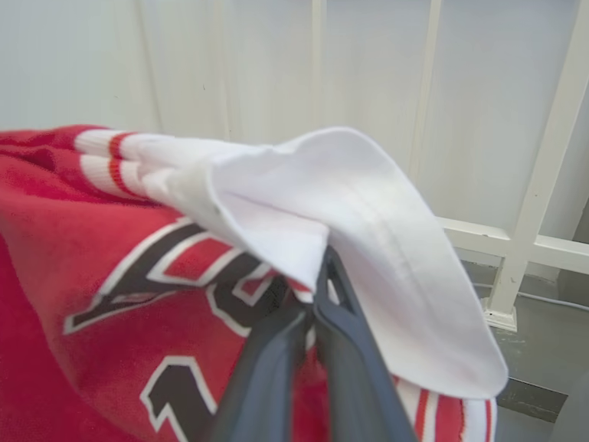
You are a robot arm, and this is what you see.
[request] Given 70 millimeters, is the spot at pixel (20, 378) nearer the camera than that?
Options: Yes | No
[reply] No
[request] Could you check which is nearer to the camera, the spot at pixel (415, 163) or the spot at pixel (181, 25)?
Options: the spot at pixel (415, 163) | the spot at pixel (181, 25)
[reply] the spot at pixel (415, 163)
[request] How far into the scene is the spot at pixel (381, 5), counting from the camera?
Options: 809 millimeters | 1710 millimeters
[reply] 809 millimeters
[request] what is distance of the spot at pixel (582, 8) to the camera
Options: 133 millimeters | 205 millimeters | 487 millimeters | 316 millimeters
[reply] 487 millimeters
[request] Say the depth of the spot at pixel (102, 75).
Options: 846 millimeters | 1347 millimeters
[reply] 846 millimeters
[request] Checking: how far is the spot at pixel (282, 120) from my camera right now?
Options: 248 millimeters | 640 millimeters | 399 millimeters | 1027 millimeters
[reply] 1027 millimeters
